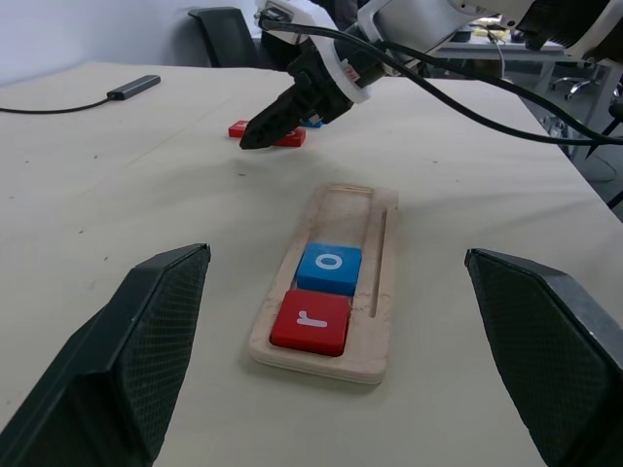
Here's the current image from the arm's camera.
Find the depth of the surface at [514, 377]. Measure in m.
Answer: 0.080 m
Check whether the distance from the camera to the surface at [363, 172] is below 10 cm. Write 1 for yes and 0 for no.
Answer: 0
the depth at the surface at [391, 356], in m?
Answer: 0.186 m
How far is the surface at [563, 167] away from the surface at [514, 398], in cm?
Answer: 35.8 cm
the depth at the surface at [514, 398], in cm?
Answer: 7.9 cm
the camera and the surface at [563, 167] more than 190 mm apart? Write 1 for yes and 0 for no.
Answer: 1
